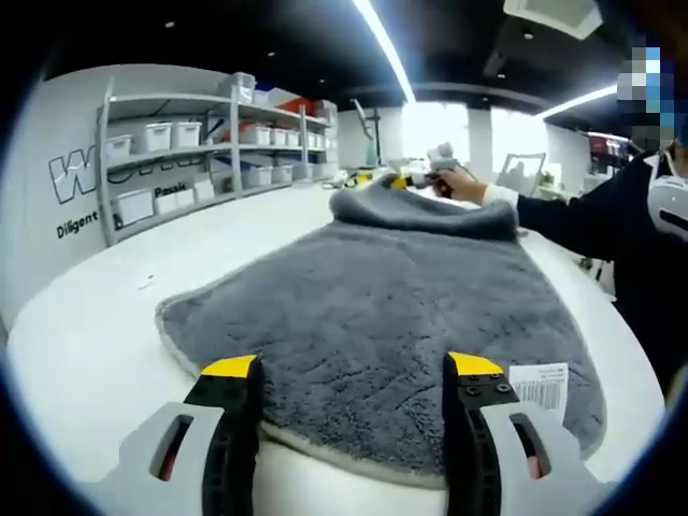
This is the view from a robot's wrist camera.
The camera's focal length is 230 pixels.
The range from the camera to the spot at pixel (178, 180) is 2.02 m.
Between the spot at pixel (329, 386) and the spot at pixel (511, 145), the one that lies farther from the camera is the spot at pixel (511, 145).
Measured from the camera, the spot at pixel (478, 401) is 0.07 m away.
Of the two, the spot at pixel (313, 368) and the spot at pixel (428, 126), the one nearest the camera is the spot at pixel (313, 368).
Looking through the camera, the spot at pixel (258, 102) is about 2.33 m away.
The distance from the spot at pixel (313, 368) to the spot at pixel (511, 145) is 6.43 m.
